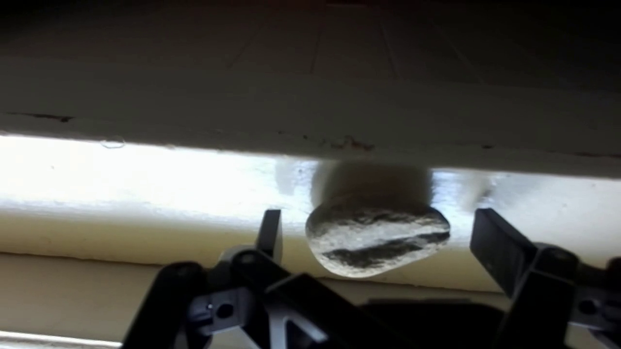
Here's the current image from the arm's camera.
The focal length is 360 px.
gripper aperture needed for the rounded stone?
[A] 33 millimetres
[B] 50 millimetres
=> [A]
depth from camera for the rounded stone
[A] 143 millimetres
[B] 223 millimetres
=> [A]
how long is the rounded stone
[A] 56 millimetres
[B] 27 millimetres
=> [A]
